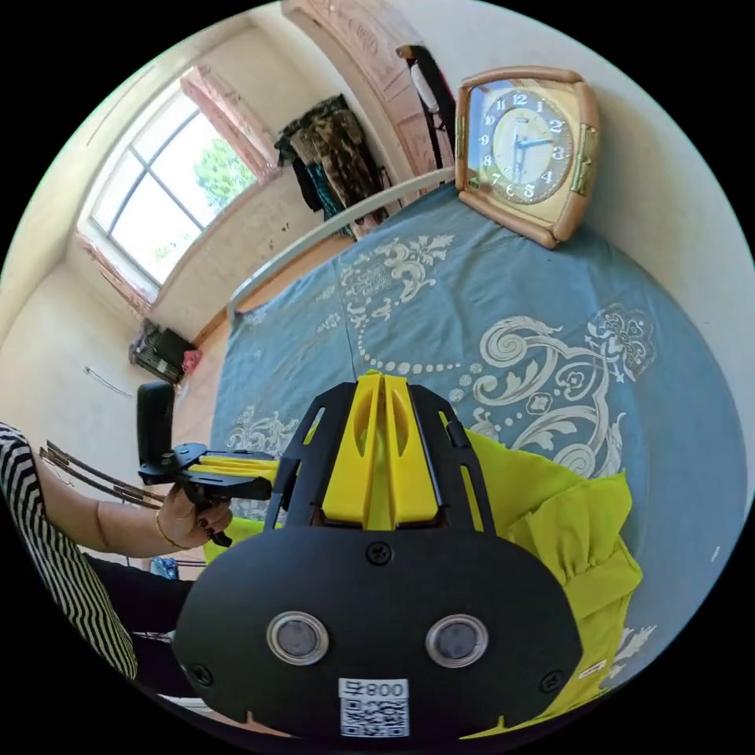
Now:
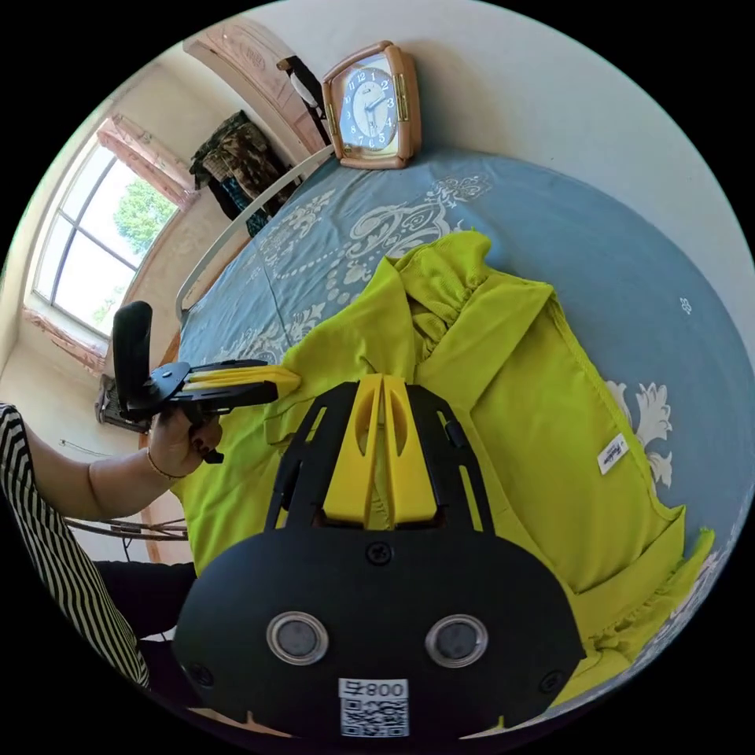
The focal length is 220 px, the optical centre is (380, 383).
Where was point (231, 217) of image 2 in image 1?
[310, 208]
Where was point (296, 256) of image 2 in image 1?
[394, 335]
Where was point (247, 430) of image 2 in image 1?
hidden
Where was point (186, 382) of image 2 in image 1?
moved
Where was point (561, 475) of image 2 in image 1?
out of view
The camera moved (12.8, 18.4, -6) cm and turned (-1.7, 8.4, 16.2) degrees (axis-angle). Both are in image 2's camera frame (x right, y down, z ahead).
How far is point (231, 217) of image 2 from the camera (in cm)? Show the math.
Same point in image 1: (310, 208)
Lens distortion: too large to triangulate
Depth by eye ≈ 152.3 cm
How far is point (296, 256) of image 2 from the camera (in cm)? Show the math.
Same point in image 1: (394, 335)
Lens distortion: too large to triangulate
Depth by eye ≈ 40.1 cm
